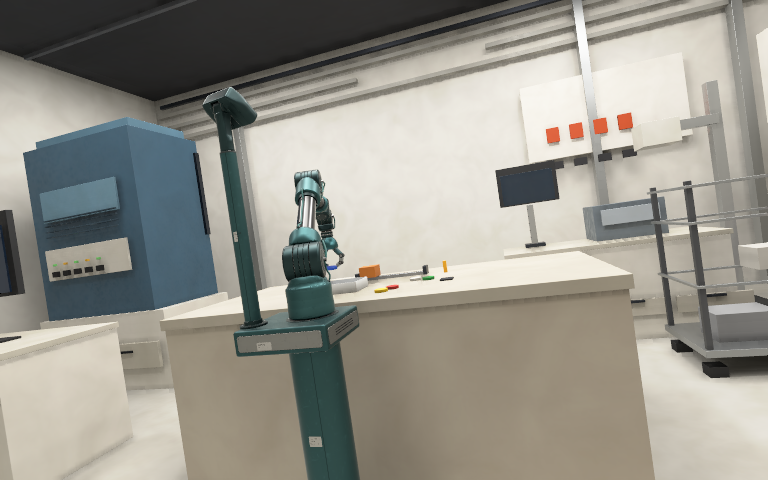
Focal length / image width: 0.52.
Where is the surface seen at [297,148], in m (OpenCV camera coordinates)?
(-1.170, -1.237, 5.537)

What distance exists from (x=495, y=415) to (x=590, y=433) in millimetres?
324

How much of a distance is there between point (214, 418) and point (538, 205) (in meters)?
4.04

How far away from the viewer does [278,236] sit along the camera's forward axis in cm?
568.6

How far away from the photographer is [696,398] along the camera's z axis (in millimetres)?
2054

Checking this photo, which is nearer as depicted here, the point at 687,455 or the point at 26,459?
the point at 687,455

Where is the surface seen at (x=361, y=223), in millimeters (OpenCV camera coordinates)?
(-294, -215, 5347)

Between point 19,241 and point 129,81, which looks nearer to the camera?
point 19,241

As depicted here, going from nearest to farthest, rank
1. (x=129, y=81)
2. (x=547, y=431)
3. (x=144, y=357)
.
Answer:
1. (x=547, y=431)
2. (x=144, y=357)
3. (x=129, y=81)

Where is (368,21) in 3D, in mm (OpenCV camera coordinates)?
(-179, -2526, 4735)

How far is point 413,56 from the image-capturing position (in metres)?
5.05

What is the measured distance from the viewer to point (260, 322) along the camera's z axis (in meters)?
1.33

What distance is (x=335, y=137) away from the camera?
538.1 centimetres

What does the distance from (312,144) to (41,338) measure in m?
3.78

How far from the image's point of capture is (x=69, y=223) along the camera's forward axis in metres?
3.67

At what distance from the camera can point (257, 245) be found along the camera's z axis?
5.68 meters

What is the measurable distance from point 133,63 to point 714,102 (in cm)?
601.1

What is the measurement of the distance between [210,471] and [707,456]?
2098mm

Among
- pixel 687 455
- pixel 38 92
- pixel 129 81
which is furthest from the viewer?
pixel 129 81

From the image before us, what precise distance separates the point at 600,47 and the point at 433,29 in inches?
74.37

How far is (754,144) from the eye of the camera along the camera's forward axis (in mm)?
4055

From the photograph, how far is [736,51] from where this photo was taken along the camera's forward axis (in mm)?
4070

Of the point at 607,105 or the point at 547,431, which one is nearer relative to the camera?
the point at 547,431
